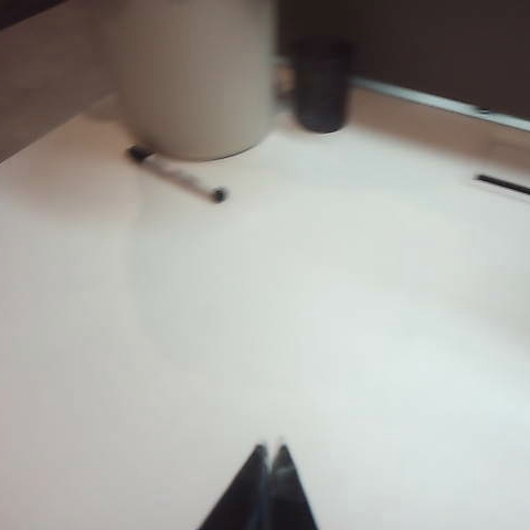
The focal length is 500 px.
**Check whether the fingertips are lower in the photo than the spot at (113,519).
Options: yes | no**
no

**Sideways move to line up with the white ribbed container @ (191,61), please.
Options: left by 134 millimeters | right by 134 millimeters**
left by 134 millimeters

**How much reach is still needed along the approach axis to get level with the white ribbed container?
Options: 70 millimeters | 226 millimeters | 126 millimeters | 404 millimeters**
404 millimeters

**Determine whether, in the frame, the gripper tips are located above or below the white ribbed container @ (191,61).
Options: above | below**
below

